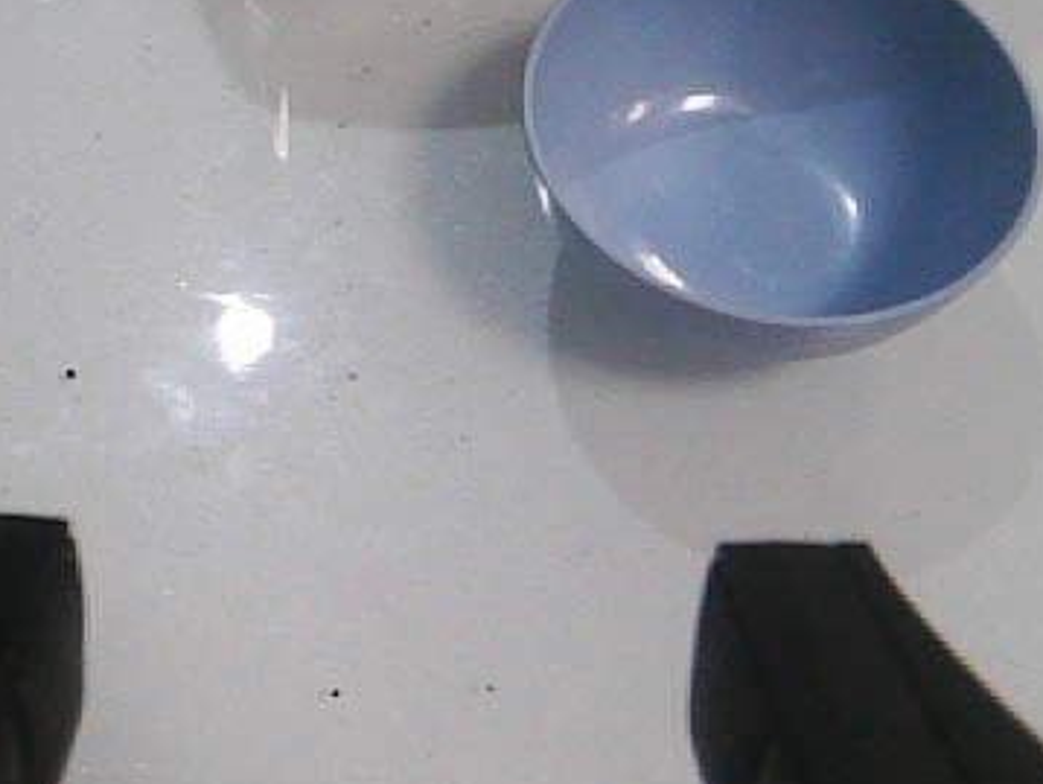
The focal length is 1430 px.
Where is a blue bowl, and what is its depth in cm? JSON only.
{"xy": [773, 120], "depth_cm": 43.1}
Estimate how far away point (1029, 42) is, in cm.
46.0
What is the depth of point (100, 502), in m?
0.37
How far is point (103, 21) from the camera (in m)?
0.46
